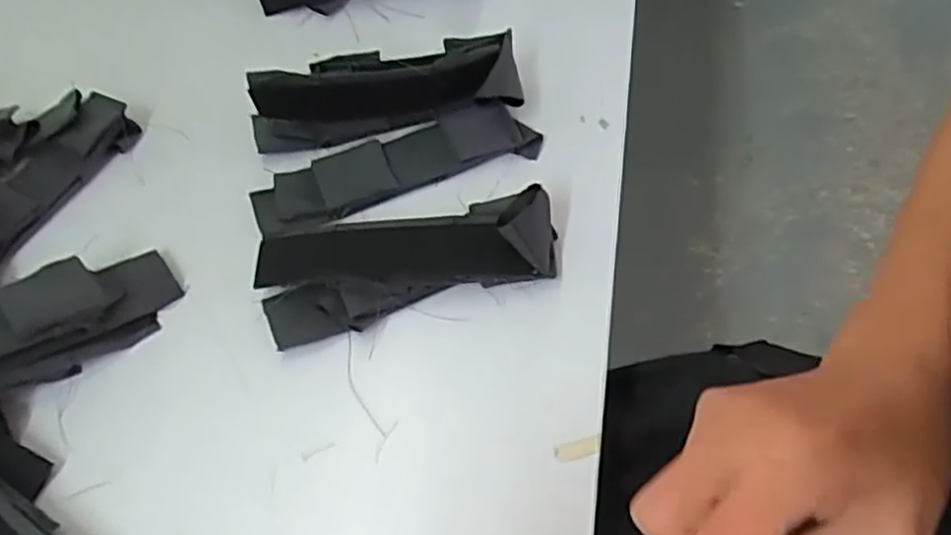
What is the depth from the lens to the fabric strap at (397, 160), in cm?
51.0
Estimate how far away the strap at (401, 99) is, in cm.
51.1
